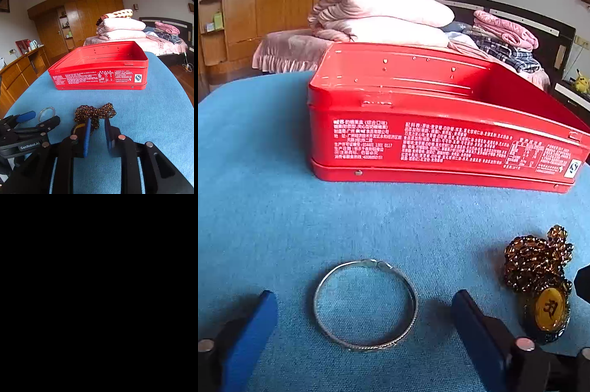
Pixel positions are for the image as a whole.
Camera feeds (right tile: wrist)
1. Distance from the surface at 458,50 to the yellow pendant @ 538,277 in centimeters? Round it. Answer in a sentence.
It's about 147 centimetres.
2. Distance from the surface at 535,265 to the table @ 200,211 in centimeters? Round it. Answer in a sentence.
It's about 22 centimetres.
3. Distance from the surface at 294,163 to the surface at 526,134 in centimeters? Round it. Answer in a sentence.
It's about 18 centimetres.
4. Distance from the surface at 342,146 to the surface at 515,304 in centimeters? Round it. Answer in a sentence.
It's about 14 centimetres.
